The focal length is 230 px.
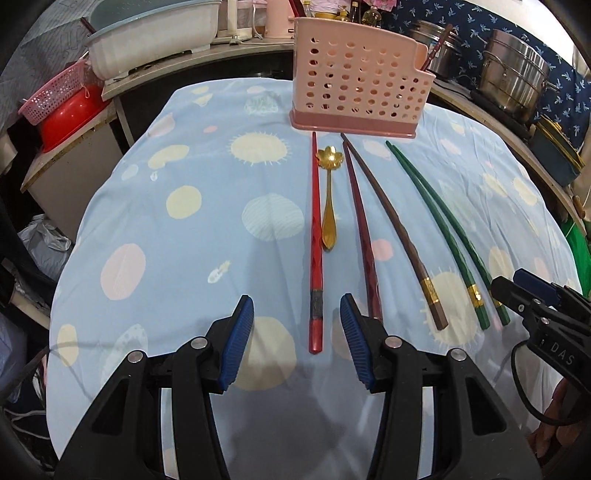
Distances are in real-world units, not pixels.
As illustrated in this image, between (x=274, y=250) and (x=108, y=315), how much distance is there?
13.4cm

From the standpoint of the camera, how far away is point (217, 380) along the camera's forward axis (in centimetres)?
6.3

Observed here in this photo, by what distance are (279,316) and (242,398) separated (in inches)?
2.17

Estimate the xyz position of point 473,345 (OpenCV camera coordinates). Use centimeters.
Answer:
(13.4, 8.0, 11.8)

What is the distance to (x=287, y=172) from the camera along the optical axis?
20.8 centimetres

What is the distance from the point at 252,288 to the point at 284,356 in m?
0.048

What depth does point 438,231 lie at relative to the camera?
0.178 meters

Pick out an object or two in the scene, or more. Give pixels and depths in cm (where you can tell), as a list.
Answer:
- pink basket (55, 96)
- dark red chopstick (362, 232): 17.2 cm
- gold flower spoon (328, 199): 19.1 cm
- white tub (155, 40)
- pink perforated utensil holder (356, 85): 21.4 cm
- brown chopstick (406, 239): 16.8 cm

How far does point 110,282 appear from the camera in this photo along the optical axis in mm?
127

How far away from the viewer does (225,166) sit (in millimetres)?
208

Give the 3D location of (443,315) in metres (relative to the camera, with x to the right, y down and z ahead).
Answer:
(0.104, 0.053, 0.131)

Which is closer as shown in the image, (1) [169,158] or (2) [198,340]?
(2) [198,340]

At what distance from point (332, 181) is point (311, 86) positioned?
0.411 ft

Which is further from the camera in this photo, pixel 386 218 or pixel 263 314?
pixel 386 218

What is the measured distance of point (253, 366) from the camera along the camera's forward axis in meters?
0.112

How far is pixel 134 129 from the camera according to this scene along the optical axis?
44.5 centimetres

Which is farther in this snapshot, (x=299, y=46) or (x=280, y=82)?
(x=280, y=82)

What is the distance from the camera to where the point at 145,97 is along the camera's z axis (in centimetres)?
40.5
